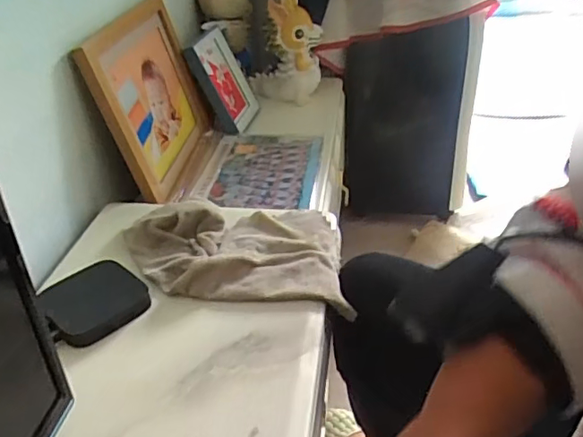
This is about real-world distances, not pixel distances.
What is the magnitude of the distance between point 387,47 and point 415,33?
66mm

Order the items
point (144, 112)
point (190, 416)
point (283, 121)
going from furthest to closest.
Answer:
point (283, 121) → point (144, 112) → point (190, 416)

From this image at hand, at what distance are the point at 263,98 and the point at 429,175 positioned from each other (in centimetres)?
55.8

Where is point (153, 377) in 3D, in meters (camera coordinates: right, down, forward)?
(-0.127, 0.146, 0.493)

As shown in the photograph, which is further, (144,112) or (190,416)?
(144,112)

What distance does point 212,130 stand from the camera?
1.02m

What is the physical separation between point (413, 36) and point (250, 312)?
0.88 meters

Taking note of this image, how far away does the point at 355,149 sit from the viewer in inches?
58.09

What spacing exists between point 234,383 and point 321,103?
82.4cm

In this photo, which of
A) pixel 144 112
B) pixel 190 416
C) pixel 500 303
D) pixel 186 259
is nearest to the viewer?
pixel 500 303

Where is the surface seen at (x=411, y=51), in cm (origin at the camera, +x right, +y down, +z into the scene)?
(27.5, -38.6, 126.7)

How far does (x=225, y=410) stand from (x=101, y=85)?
1.533 ft

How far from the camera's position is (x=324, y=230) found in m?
0.69

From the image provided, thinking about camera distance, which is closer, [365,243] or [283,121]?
[283,121]

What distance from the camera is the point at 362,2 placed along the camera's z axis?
1.15 metres

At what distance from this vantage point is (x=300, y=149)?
0.98 meters

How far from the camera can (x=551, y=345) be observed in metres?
0.32

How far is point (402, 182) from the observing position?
4.940 ft

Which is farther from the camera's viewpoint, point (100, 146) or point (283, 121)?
point (283, 121)

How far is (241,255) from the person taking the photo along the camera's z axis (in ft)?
2.04

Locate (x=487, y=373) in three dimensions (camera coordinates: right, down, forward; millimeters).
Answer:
(107, 85, 301)

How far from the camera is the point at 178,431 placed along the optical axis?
44.8cm

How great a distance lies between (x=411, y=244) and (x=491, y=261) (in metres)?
1.10
